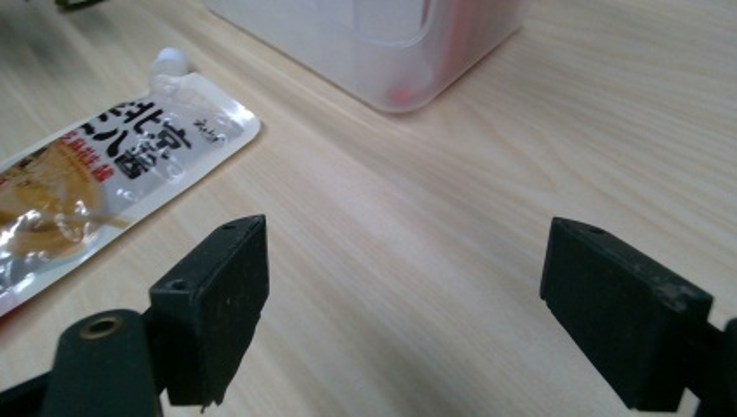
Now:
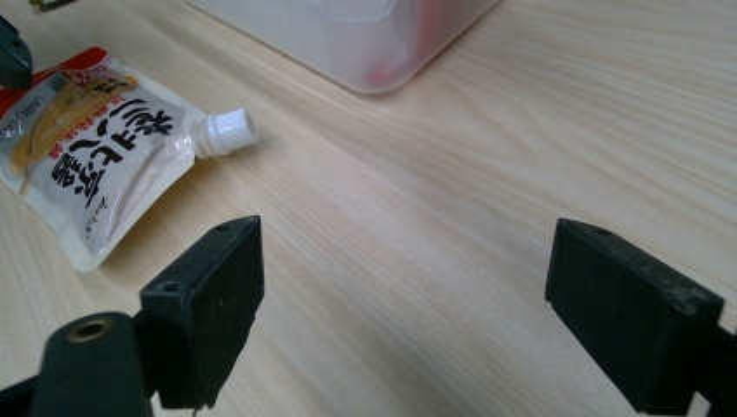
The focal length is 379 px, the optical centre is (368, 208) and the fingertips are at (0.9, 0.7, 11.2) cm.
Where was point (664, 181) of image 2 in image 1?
[676, 213]
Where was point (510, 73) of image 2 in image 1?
[528, 100]
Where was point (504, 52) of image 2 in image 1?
[523, 79]
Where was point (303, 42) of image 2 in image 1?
[330, 59]
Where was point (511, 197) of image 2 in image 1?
[529, 221]
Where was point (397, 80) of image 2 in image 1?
[419, 101]
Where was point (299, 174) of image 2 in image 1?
[322, 188]
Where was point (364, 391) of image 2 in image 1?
[367, 389]
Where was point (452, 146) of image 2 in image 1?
[472, 169]
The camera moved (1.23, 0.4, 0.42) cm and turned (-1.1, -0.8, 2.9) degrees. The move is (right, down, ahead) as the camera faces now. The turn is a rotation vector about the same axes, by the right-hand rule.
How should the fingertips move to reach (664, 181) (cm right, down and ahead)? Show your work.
Same point in image 1: (676, 213)
Lens distortion: small
Without the rotation = (676, 213) rotated by (1.1, 0.8, -2.9) degrees = (685, 190)
Disparity in x = 685 - 664 = 21 px
Pixels from centre = 685 - 368 = 317 px
Depth = (focal length * move right - pixels from centre * move ahead) / disparity = (379 * 1.23 - 317 * 0.42) / 21 = (466.17 - 133.14) / 21 = 333.03 / 21 = 15.9 cm
Right of the camera: about 12.6 cm
Down from the camera: about -1.1 cm
From the fingertips = (right, down, depth) - fingertips = (12.6, -1.1, 15.9) - (0.9, 0.7, 11.2) = (11.7, -1.8, 4.7) cm
Between the fingers? no
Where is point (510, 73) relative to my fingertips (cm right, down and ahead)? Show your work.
Same point in image 1: (528, 100)
Lens distortion: small
Without the rotation = (528, 100) rotated by (1.1, 0.8, -2.9) degrees = (529, 83)
Disparity in x = 529 - 510 = 19 px
Pixels from centre = 529 - 368 = 161 px
Depth = (focal length * move right - pixels from centre * move ahead) / disparity = (379 * 1.23 - 161 * 0.42) / 19 = (466.17 - 67.62) / 19 = 398.55 / 19 = 21.0 cm
Right of the camera = (x - centre x) * depth / focal length = (510 - 368) * 21.0 / 379 = 7.9 cm
Down from the camera = (y - centre y) * depth / focal length = (73 - 208) * 21.0 / 379 = -7.5 cm
From the fingertips = (right, down, depth) - fingertips = (7.9, -7.5, 21.0) - (0.9, 0.7, 11.2) = (7.0, -8.2, 9.8) cm
Between the fingers? no
